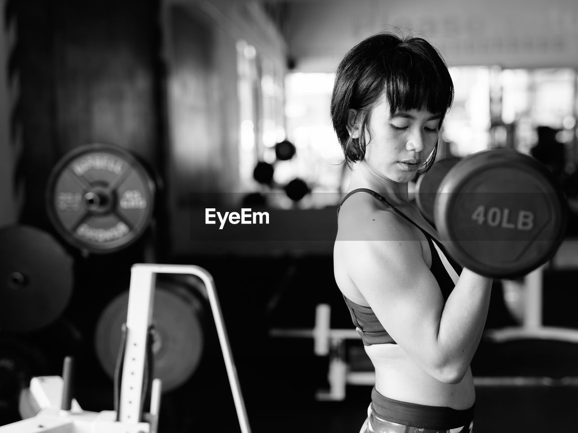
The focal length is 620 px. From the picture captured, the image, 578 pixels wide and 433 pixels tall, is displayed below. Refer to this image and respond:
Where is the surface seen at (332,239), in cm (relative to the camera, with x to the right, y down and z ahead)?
(7, 4, 102)

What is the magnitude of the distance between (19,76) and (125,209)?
1.09 meters

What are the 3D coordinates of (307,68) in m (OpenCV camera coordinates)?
(0.22, -1.75, 7.36)

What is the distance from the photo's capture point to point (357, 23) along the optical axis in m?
6.12

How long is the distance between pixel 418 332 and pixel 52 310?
195cm

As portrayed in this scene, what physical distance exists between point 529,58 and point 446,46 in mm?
3042

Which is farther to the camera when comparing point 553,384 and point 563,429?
point 553,384

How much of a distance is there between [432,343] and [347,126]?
1.01ft

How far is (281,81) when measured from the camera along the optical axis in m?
8.65

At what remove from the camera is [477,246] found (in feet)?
2.03

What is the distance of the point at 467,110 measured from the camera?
9922mm

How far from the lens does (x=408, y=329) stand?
0.75 m

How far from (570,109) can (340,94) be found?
33.3 feet

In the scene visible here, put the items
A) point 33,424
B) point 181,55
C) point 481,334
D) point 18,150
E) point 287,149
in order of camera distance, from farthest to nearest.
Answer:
1. point 181,55
2. point 18,150
3. point 287,149
4. point 33,424
5. point 481,334

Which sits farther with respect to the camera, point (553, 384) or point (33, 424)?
point (553, 384)

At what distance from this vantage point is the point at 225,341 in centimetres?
153

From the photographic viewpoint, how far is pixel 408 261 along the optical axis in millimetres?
772

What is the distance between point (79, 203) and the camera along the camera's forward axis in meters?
2.30

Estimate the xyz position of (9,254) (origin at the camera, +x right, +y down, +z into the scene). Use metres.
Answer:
(-1.06, 0.14, 2.37)

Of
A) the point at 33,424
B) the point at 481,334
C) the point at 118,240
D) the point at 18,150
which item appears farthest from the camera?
the point at 18,150

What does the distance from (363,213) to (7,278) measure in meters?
1.96

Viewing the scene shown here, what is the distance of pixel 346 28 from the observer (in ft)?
22.2

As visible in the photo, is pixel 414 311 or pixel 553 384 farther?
pixel 553 384
